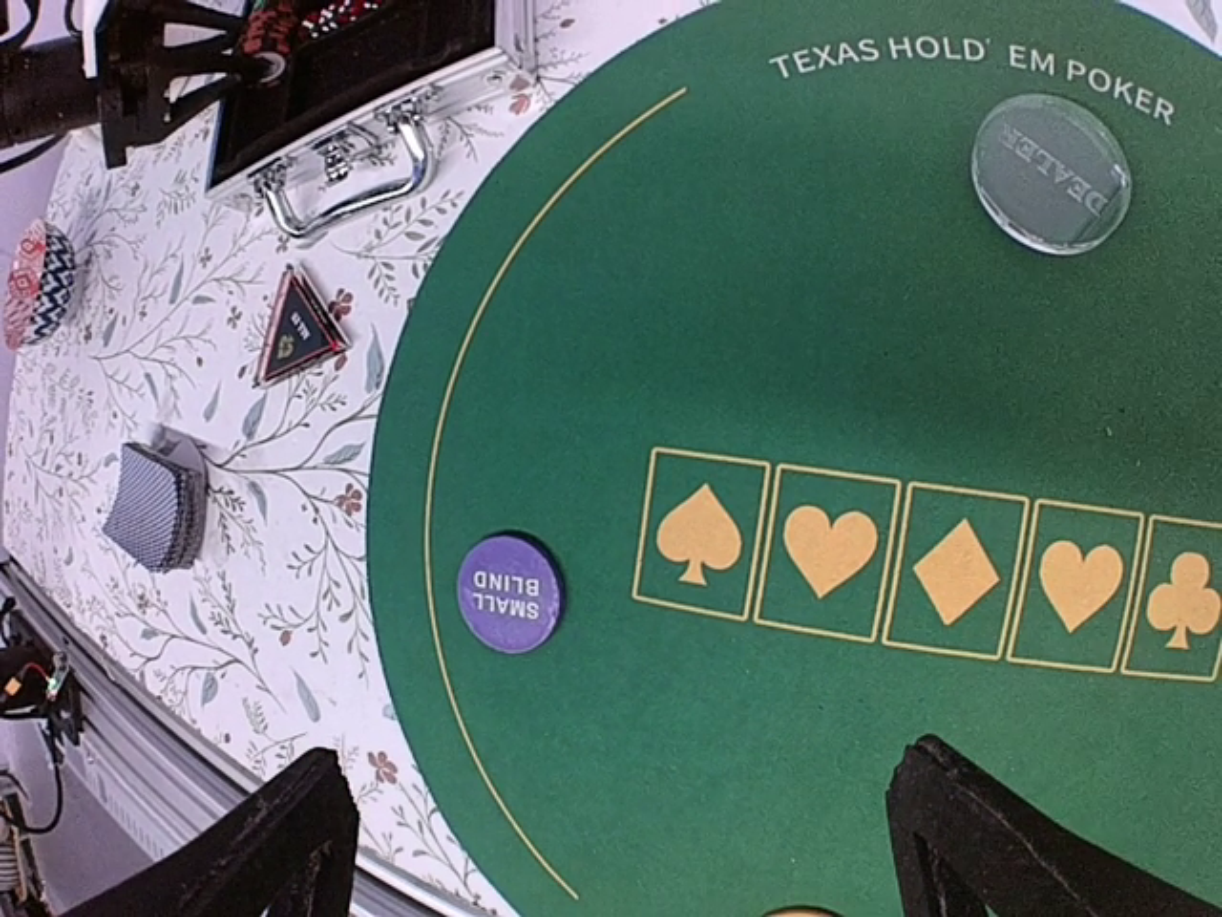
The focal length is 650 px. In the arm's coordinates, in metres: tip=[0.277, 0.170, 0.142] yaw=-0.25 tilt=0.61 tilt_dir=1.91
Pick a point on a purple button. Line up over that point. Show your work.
Purple button: at (510, 597)
Spot straight below the gripper: (761, 623)
Offset right in the picture: about -0.097 m
Offset up in the picture: about 0.007 m
Picture right, in the arm's axes = (cos(yaw), sin(yaw)) = (cos(-0.25), sin(-0.25)) = (0.969, -0.247)
Picture up, in the arm's axes = (-sin(yaw), cos(yaw)) = (0.247, 0.969)
Move = offset right * picture right + offset up * picture up = -0.097 * (0.969, -0.247) + 0.007 * (0.247, 0.969) = (-0.092, 0.031) m
Goal = tip + move = (0.277, 0.170) + (-0.092, 0.031) = (0.185, 0.201) m
Length of the move = sqrt((-0.092)^2 + 0.031^2) = 0.097 m
Lined up before the move (within 0.02 m)? 0.097 >= 0.02, so no
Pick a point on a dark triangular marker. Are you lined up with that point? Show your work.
Dark triangular marker: at (302, 329)
Spot straight below the gripper: (761, 623)
Offset right in the picture: about -0.218 m
Offset up in the picture: about 0.130 m
Picture right, in the arm's axes = (cos(yaw), sin(yaw)) = (cos(-0.25), sin(-0.25)) = (0.969, -0.247)
Picture up, in the arm's axes = (-sin(yaw), cos(yaw)) = (0.247, 0.969)
Move = offset right * picture right + offset up * picture up = -0.218 * (0.969, -0.247) + 0.130 * (0.247, 0.969) = (-0.179, 0.180) m
Goal = tip + move = (0.277, 0.170) + (-0.179, 0.180) = (0.098, 0.350) m
Length of the move = sqrt((-0.179)^2 + 0.180^2) = 0.254 m
Lined up (within 0.02 m)? 0.254 >= 0.02, so no
